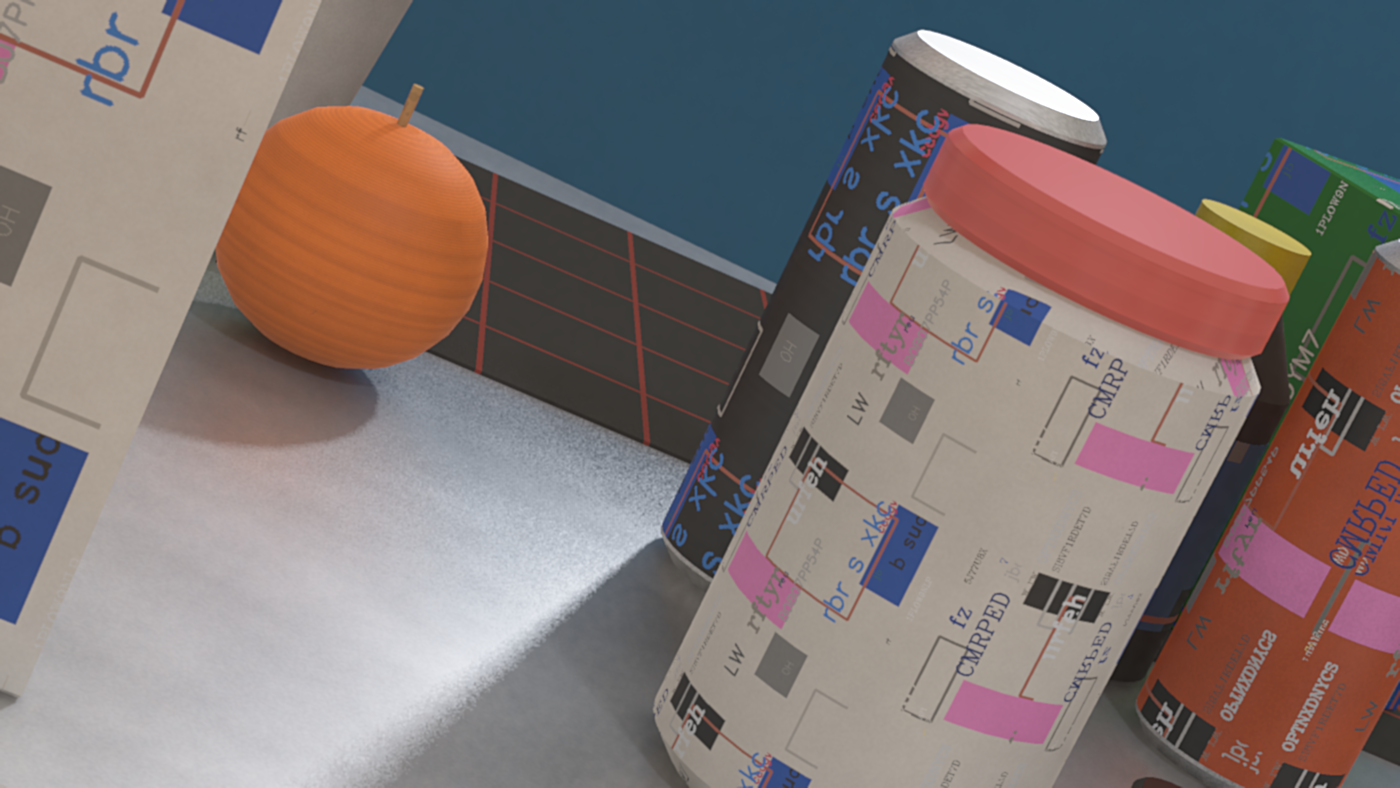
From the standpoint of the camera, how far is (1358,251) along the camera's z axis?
2.858ft

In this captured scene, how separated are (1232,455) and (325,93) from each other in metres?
0.285

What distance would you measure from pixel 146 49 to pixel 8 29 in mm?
21

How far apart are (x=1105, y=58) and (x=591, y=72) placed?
0.224 m

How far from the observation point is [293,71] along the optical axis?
0.925 metres

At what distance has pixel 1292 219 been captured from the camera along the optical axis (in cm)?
88.9

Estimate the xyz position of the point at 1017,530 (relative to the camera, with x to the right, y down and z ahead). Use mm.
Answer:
(58, 25, 600)

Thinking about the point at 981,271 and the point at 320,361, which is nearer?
the point at 981,271

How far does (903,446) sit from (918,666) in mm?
41

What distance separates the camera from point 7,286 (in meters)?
0.520

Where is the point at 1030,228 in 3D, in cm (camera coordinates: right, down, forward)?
(6.0, -3.0, 59.4)

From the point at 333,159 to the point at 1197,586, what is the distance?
23.2 cm

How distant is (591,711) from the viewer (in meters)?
0.651

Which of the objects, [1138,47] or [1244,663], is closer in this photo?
[1244,663]

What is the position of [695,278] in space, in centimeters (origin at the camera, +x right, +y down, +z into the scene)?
(-0.1, -3.6, 103.5)

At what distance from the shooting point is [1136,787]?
735 mm

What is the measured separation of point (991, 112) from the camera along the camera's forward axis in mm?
714

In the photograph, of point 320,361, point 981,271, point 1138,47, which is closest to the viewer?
point 981,271

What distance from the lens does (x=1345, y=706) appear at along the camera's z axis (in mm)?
776

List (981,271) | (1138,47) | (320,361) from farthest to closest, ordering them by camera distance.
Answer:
(1138,47) > (320,361) > (981,271)

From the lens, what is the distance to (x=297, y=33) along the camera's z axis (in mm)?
511

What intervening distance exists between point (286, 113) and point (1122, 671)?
0.288 m
